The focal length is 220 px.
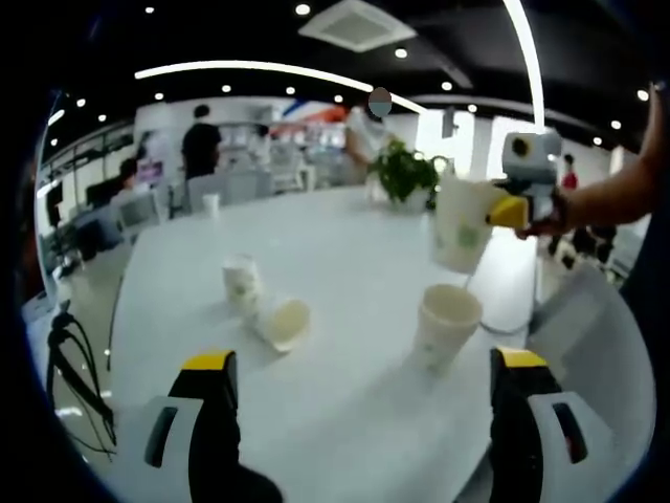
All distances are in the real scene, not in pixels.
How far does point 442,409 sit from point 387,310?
0.614ft

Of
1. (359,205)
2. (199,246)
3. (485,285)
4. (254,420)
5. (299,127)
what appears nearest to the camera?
(254,420)

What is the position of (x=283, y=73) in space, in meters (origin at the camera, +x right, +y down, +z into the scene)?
(-1.668, -4.114, 3.522)

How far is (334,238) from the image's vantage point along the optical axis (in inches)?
24.47

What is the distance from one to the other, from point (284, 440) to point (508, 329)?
14.68 inches

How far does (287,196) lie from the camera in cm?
112.4

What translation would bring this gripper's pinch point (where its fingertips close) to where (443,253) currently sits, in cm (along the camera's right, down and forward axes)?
(8.1, -5.4, 6.9)

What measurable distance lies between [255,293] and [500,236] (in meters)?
0.887

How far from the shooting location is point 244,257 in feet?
1.055

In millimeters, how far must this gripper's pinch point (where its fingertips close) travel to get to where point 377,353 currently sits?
172

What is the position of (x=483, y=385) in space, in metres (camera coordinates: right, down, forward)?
(0.162, 0.164, 0.219)

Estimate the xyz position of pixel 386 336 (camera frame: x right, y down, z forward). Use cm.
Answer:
(4.2, 11.4, 30.4)

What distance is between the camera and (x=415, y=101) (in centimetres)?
424.4

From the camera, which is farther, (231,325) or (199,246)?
(199,246)

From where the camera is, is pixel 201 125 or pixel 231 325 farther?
pixel 201 125

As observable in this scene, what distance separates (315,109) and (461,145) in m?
3.749

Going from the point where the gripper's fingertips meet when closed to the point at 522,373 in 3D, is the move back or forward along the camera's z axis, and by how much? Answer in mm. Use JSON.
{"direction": "back", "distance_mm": 63}

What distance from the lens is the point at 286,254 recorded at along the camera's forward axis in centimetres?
51.5

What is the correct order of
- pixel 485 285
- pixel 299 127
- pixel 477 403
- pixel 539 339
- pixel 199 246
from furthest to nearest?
1. pixel 299 127
2. pixel 199 246
3. pixel 485 285
4. pixel 539 339
5. pixel 477 403

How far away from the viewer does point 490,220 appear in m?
0.151

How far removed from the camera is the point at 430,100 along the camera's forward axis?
12.575 ft

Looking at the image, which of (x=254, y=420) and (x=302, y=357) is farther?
(x=302, y=357)

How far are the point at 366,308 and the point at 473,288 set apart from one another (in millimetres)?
242

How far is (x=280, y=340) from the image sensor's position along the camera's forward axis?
0.856 ft

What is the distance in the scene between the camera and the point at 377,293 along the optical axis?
39.9 centimetres

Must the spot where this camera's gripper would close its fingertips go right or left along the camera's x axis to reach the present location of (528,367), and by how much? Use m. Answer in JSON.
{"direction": "right", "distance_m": 0.074}

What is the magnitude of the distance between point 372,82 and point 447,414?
5.410 m
